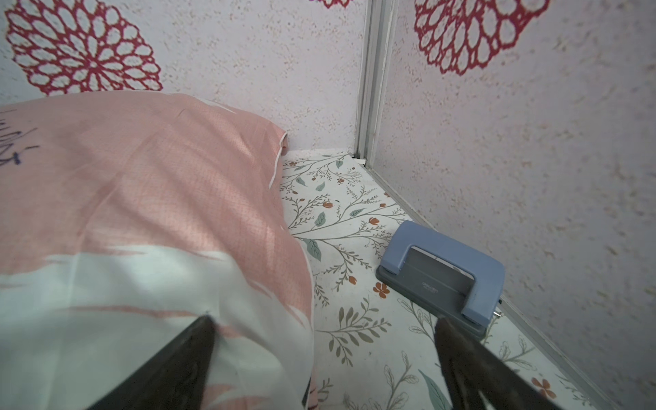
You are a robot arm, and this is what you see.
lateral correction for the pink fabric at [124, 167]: left
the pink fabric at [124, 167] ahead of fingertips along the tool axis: 7.5 cm
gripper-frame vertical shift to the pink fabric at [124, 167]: 4.1 cm up
